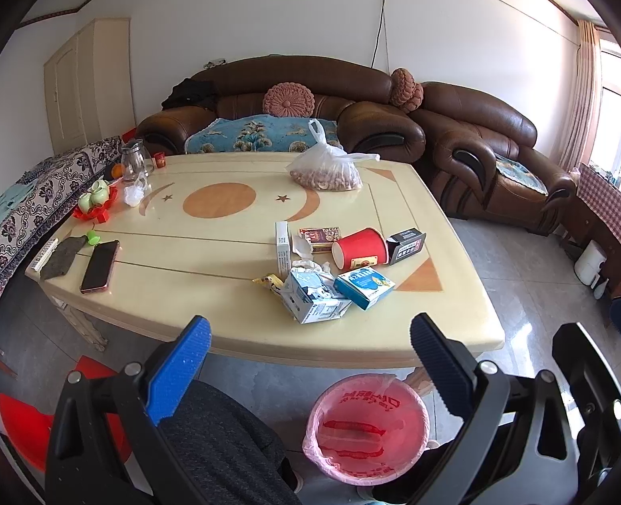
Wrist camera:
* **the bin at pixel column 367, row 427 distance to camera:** 575 millimetres.
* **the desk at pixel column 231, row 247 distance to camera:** 485 millimetres.
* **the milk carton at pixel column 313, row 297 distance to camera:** 309 millimetres.
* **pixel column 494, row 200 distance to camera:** 1259 millimetres.
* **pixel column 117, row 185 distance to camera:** 684 millimetres.
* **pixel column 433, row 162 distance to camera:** 1269 millimetres.
